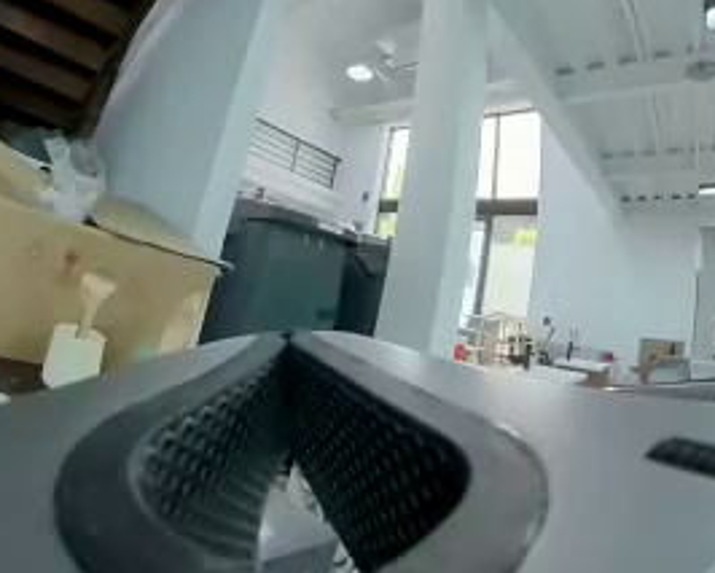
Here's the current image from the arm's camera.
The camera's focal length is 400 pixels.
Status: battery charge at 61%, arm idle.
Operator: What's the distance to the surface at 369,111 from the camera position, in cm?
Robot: ~414 centimeters.
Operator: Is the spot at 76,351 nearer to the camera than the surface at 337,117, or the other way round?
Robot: The spot at 76,351.
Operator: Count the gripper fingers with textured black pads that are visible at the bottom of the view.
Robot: There are two gripper fingers with textured black pads.
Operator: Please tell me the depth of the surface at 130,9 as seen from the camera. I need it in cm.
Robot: ~149 centimeters.
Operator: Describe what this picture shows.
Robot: A gripper with two black textured fingers is seen over a grey surface in a bright, high-ceilinged white room with an open cardboard box, large dark bins, pillars and tall windows.
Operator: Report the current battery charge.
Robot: 61%
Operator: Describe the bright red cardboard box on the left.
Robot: The cardboard box on the left is tan rather than red, and it is open with clear plastic at its top.
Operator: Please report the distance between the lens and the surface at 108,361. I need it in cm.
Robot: ~69 centimeters.
